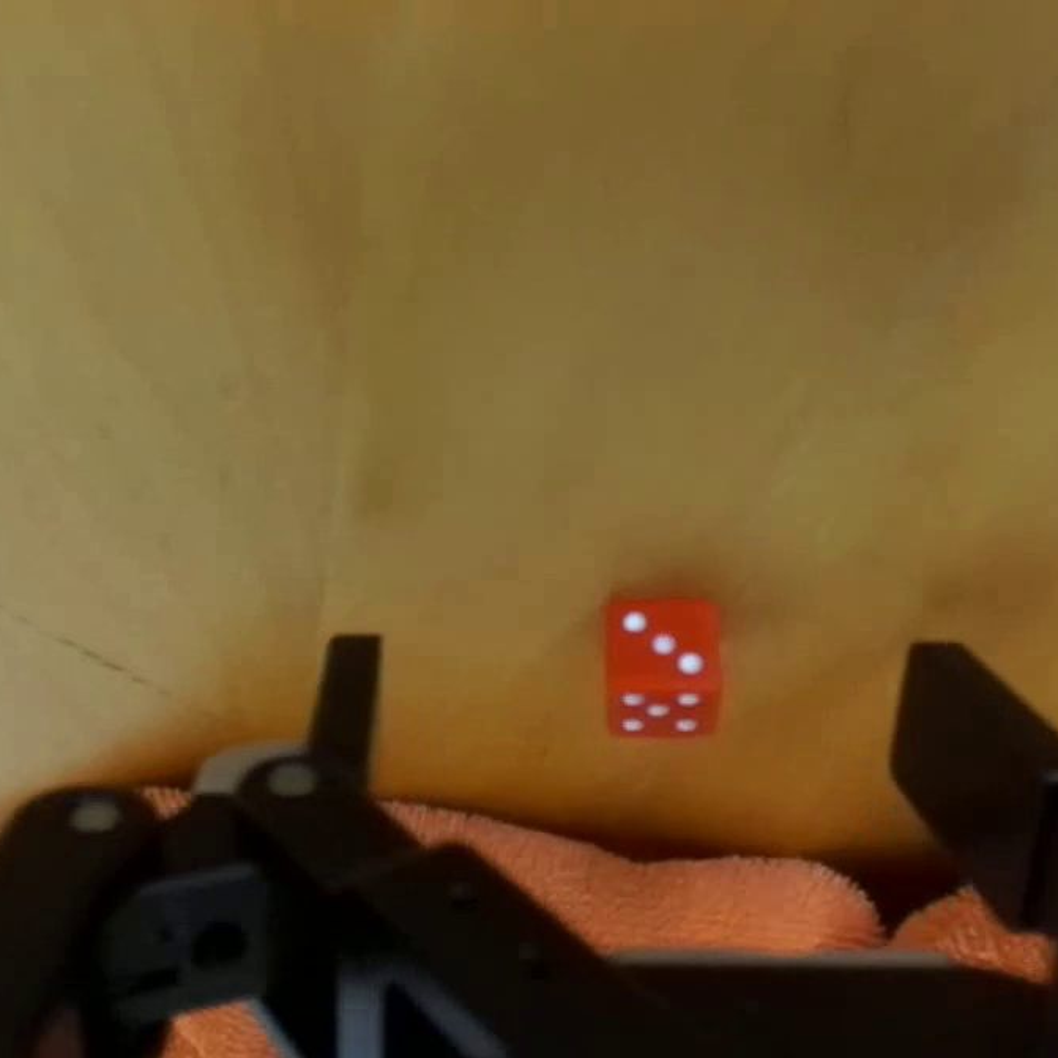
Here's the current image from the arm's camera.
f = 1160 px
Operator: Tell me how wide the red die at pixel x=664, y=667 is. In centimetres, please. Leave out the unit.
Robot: 1.7
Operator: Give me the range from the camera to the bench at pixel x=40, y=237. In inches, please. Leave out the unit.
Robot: 4.8
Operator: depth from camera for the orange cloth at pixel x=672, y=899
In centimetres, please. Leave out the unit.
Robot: 22.0
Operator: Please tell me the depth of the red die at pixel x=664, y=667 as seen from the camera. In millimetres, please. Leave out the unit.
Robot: 166
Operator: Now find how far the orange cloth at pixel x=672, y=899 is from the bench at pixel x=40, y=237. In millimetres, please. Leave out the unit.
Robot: 163
